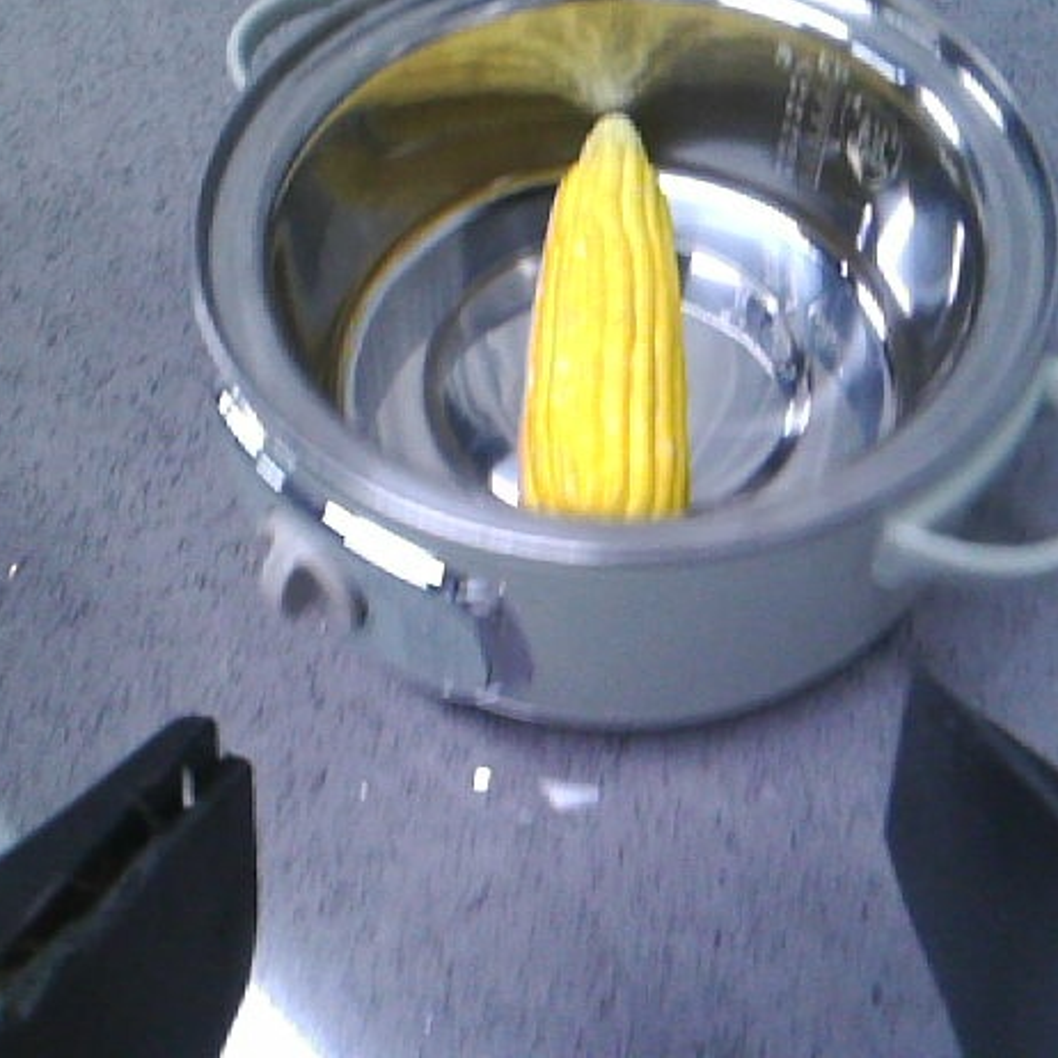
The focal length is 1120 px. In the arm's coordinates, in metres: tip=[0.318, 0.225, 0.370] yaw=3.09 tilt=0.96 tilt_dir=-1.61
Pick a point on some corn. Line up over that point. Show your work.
Corn: pixel (612, 328)
Going straight down, the gripper lands: below the image
Offset right in the image ≈ 0.013 m
Offset up in the image ≈ 0.191 m
Image right, in the arm's axes = (cos(yaw), sin(yaw)) = (cos(3.09), sin(3.09)) = (-0.999, 0.052)
Image up, in the arm's axes = (-sin(yaw), cos(yaw)) = (-0.052, -0.999)
Move = offset right · image right + offset up · image up = 0.013 · (-0.999, 0.052) + 0.191 · (-0.052, -0.999) = (-0.023, -0.190) m
Target = tip + move = (0.318, 0.225) + (-0.023, -0.190) = (0.295, 0.035) m
Distance to move = √((-0.023)² + (-0.190)²) = 0.191 m
Lined up to begin with (within 0.02 m)? 0.191 ≥ 0.02, so no
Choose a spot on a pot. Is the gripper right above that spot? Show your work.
Pot: pixel (642, 580)
Going straight down, the gripper lands: below the image
Offset right in the image ≈ 0.015 m
Offset up in the image ≈ 0.091 m
Image right, in the arm's axes = (cos(yaw), sin(yaw)) = (cos(3.09), sin(3.09)) = (-0.999, 0.052)
Image up, in the arm's axes = (-sin(yaw), cos(yaw)) = (-0.052, -0.999)
Move = offset right · image right + offset up · image up = 0.015 · (-0.999, 0.052) + 0.091 · (-0.052, -0.999) = (-0.020, -0.090) m
Target = tip + move = (0.318, 0.225) + (-0.020, -0.090) = (0.298, 0.135) m
Distance to move = √((-0.020)² + (-0.090)²) = 0.092 m
Lined up (within 0.02 m)? 0.092 ≥ 0.02, so no
